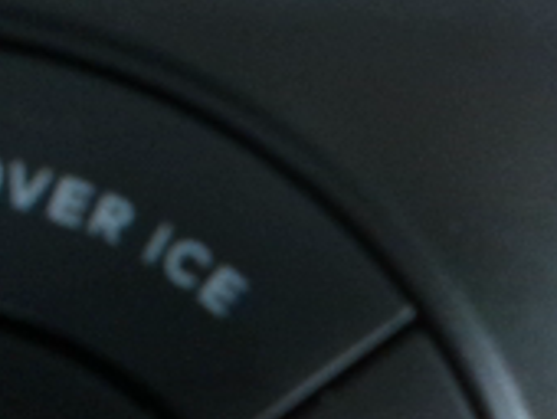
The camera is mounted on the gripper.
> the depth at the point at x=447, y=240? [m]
0.054
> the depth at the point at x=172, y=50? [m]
0.053
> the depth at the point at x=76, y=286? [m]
0.051
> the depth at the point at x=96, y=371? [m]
0.051
